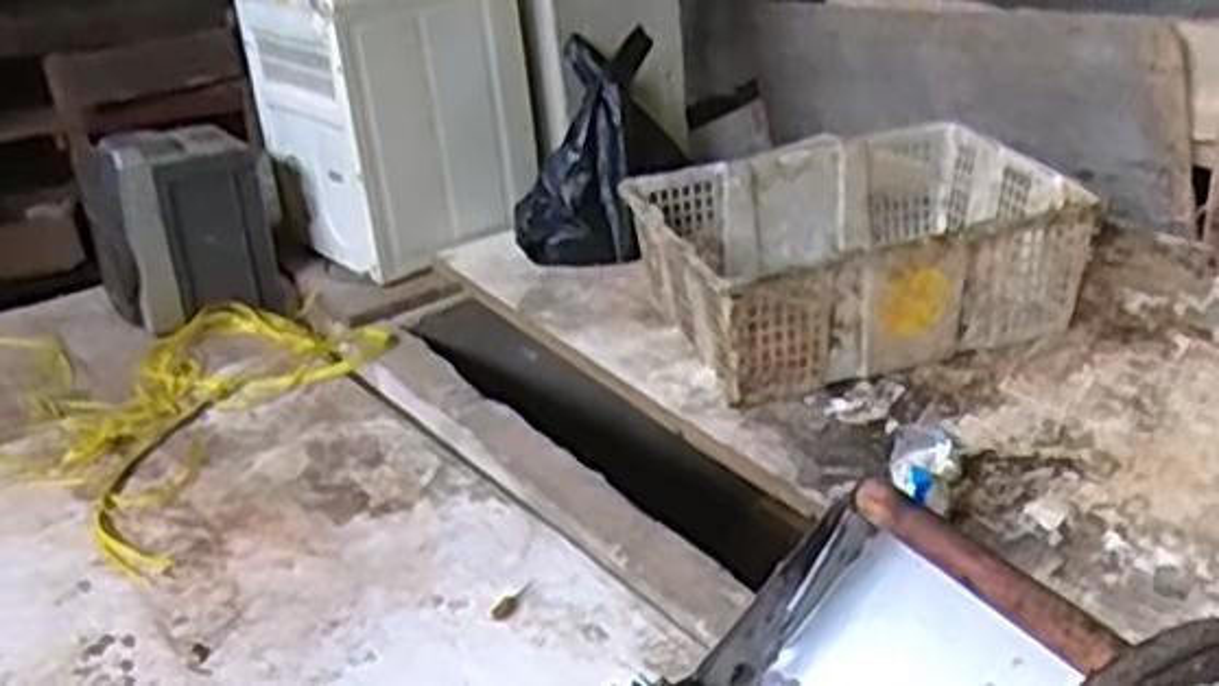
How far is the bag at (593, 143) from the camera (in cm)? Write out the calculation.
Edges: (577, 32), (562, 266)
Physical span ≈ 32.5 cm
Span in the image = √((577 − 562)² + (266 − 32)²) = 234 px
Focal length ≈ 1240 px
Depth = focal length × physical span / span in the image = 1240 × 32.5 / 234 = 172.2 cm
